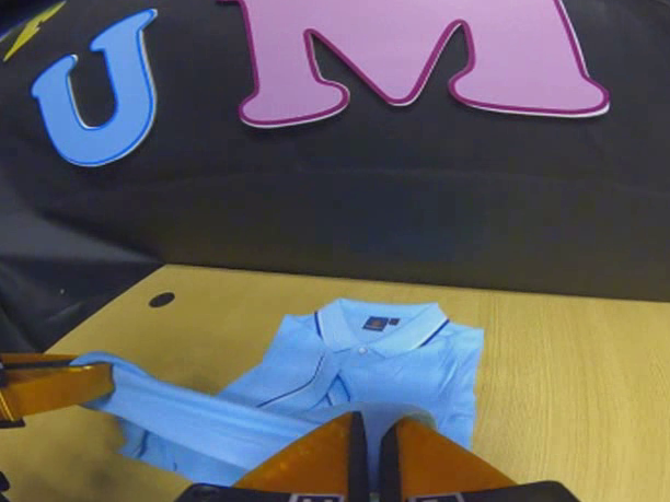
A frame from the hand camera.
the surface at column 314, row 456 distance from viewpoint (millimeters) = 91
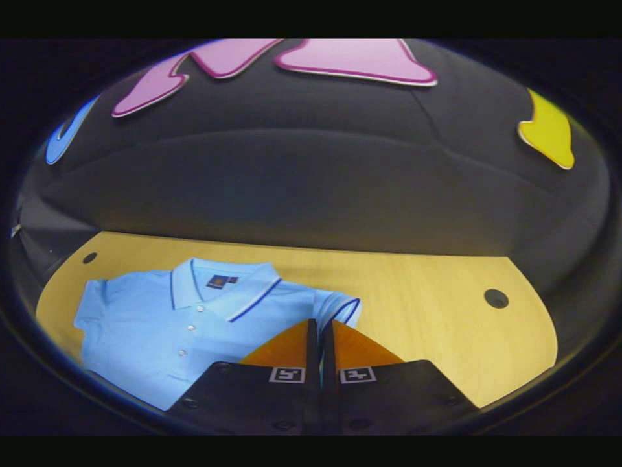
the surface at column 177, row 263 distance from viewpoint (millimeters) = 292
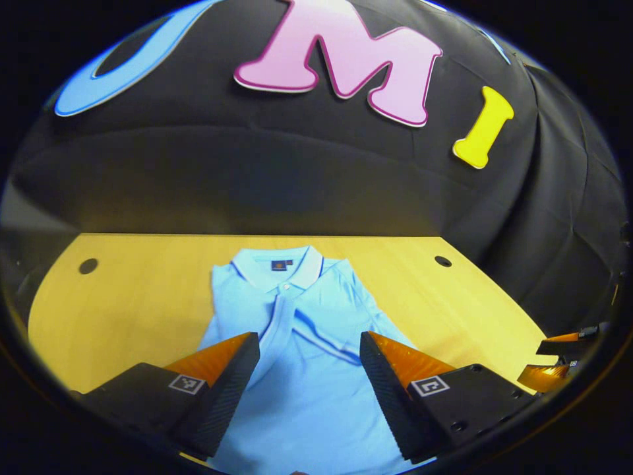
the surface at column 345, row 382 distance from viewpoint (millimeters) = 185
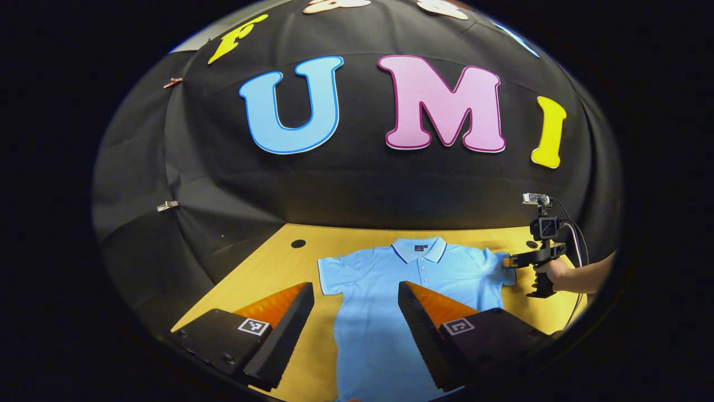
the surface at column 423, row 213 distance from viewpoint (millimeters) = 551
